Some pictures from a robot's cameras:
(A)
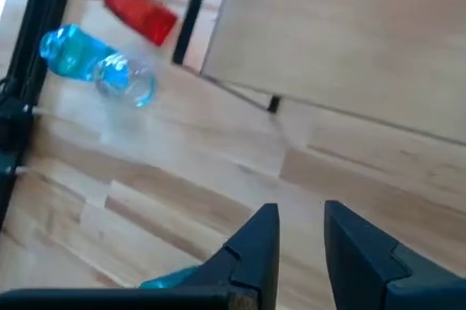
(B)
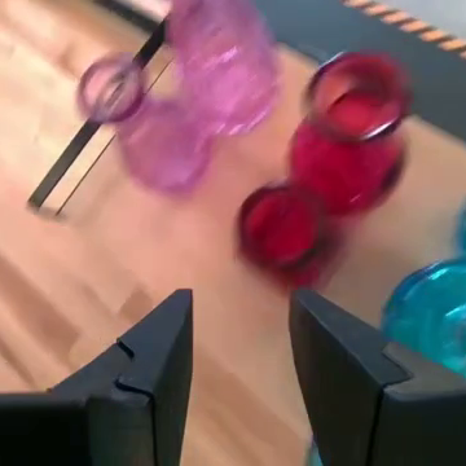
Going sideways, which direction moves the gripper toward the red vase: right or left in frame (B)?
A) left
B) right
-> B
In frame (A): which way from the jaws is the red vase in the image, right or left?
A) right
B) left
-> B
